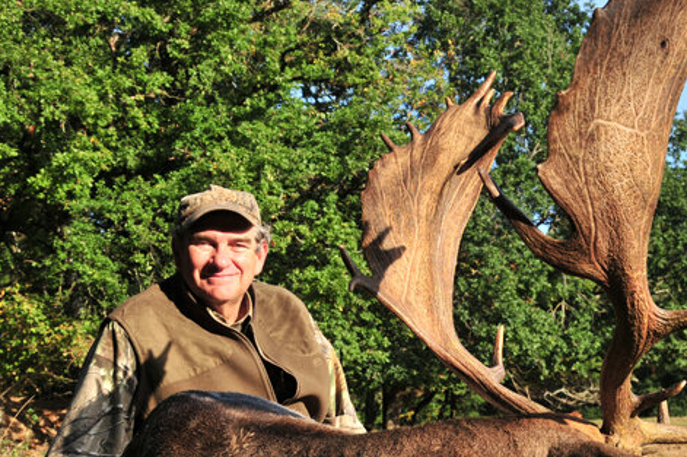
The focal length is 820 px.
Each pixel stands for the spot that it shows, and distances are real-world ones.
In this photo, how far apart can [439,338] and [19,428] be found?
17033 millimetres

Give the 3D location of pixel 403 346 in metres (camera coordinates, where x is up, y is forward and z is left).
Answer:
(-2.88, 19.93, -1.45)

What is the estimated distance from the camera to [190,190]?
16.3 meters

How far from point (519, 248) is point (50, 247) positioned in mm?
11227

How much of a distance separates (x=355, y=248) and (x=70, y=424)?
13.6 meters

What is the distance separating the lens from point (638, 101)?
2.74 m

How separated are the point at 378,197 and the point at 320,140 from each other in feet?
47.0

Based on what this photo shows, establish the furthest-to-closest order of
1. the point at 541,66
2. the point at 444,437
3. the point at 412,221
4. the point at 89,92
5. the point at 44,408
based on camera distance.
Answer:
the point at 541,66
the point at 44,408
the point at 89,92
the point at 412,221
the point at 444,437

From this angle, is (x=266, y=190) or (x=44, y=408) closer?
(x=266, y=190)

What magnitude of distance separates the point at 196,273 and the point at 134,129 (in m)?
14.0

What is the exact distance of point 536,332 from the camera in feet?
64.6

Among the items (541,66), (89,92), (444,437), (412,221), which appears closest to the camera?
(444,437)

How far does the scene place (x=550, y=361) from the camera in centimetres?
2015

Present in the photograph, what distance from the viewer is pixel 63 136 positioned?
1564cm

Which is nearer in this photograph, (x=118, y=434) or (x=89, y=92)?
(x=118, y=434)

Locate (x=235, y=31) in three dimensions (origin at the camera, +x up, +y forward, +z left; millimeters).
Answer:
(4065, 17243, 2239)

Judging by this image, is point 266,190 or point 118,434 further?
point 266,190

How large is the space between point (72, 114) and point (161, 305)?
13.2m

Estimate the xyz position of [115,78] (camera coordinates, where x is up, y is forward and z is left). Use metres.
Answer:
(2.87, 15.89, 4.37)

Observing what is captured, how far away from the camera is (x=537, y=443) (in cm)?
233

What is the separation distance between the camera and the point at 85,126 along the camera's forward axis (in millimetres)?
16497

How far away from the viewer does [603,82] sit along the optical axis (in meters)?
2.75

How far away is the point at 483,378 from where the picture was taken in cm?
289
